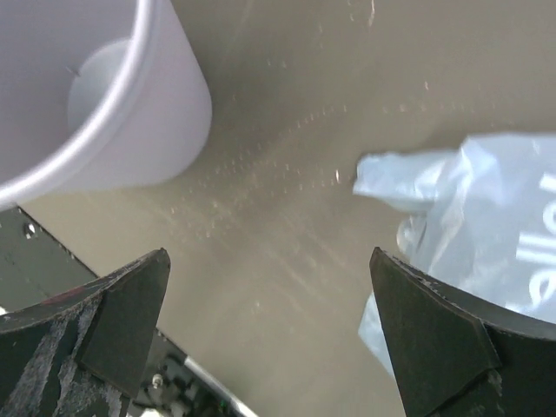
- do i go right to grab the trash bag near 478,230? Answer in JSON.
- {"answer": true}
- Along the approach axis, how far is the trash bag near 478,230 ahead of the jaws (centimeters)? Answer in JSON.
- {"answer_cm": 13.9}
